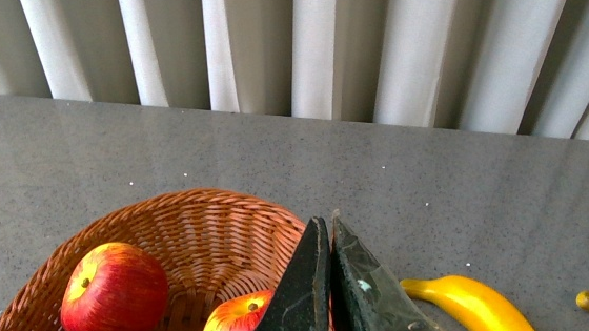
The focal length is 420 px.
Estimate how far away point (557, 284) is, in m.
0.40
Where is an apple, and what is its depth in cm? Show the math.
Position in the image: (115, 298)
Edges: (70, 281), (163, 314)
Size in the image = √((163 - 70)² + (314 - 281)²) = 99 px
True size ≈ 7.4 cm
Depth = focal length × true size / size in the image = 420 × 7.4 / 99 = 31.4 cm
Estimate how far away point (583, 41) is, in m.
0.55
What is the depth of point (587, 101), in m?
0.58
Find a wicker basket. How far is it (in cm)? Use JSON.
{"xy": [225, 245], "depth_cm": 39.8}
